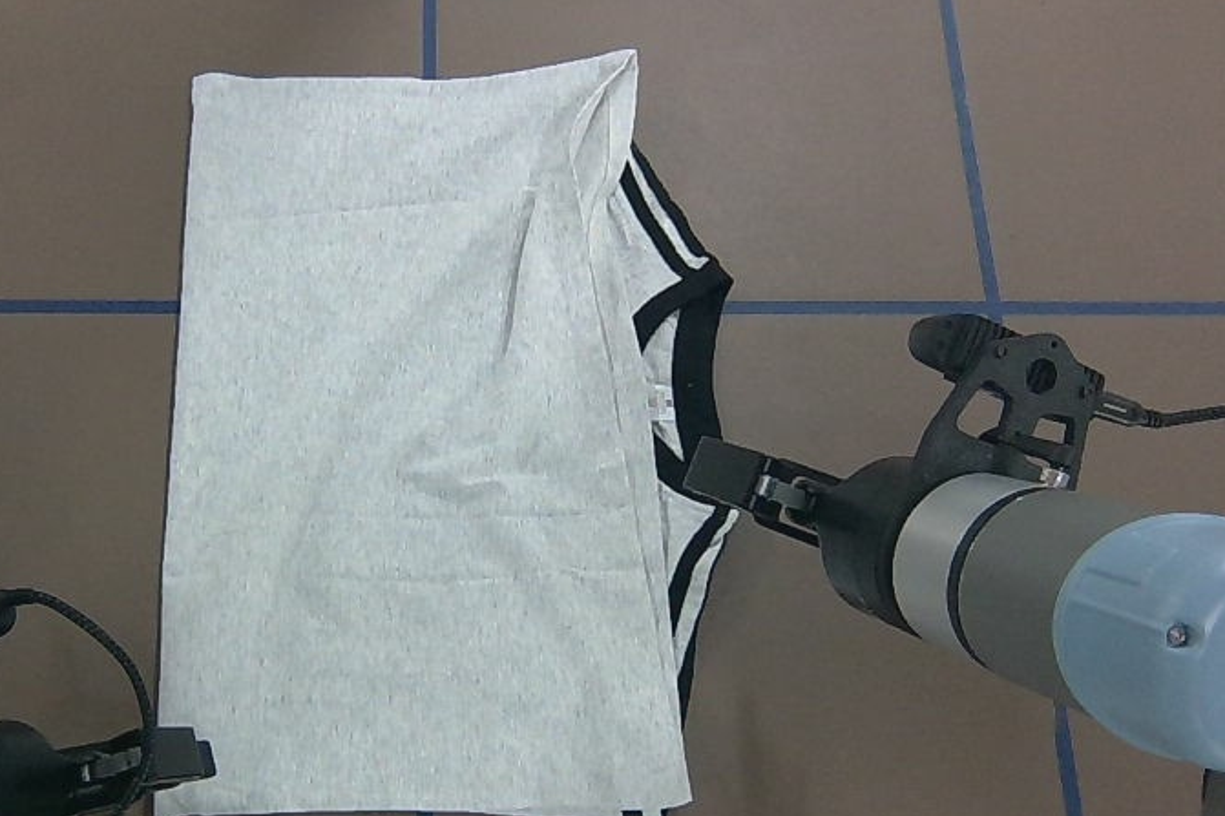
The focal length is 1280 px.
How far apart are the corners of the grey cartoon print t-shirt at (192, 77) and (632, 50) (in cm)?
32.3
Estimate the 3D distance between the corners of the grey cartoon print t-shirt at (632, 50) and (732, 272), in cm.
18.2
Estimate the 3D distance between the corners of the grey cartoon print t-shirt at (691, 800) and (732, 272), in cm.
36.5
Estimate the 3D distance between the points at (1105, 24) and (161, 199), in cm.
73.3
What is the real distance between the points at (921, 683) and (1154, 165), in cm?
44.3
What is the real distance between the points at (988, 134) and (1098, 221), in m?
0.101
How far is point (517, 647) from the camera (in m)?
0.804
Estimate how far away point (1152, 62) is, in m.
0.982
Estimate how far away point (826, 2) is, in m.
0.992
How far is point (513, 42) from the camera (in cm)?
97.8
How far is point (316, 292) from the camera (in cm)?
89.8
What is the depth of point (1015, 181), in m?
0.937
